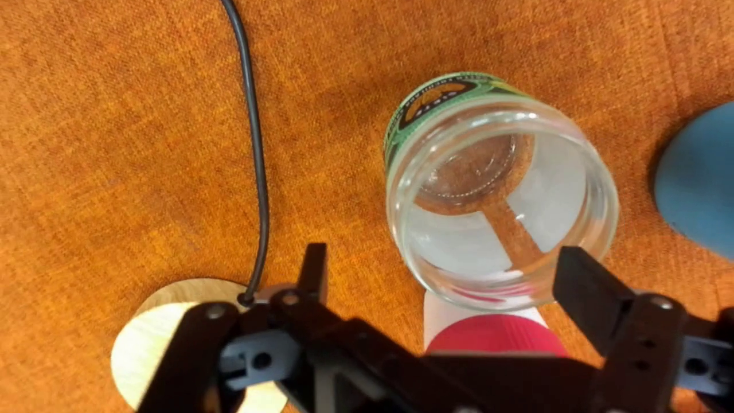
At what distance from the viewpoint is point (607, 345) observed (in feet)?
0.427

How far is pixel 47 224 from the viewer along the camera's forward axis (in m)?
0.270

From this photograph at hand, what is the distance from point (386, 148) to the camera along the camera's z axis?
22.3 cm

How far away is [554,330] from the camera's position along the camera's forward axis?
31.2cm

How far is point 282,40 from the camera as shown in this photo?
9.18 inches

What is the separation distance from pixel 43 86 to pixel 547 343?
12.35 inches

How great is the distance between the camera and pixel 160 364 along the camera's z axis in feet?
0.294

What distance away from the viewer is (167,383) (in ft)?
0.275

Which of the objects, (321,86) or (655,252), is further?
(655,252)

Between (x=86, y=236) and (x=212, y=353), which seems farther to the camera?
(x=86, y=236)

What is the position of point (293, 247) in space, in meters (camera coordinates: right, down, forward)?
(-0.049, 0.026, 0.280)

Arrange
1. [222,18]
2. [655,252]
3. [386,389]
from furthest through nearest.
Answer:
[655,252] > [222,18] > [386,389]

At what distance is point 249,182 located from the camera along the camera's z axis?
261 mm

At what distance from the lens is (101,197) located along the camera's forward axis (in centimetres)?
26.4

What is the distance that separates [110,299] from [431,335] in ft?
0.718

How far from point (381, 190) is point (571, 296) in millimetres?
139

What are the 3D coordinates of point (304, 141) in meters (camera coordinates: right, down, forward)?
(-0.037, -0.041, 0.254)

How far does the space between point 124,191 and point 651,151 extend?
326 millimetres

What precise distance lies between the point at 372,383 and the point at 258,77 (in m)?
0.203

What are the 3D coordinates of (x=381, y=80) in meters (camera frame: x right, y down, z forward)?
(0.008, -0.074, 0.241)

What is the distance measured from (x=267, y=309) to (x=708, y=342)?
0.116 meters

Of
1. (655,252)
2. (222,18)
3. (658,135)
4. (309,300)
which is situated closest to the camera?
(309,300)

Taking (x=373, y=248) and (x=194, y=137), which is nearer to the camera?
(x=194, y=137)
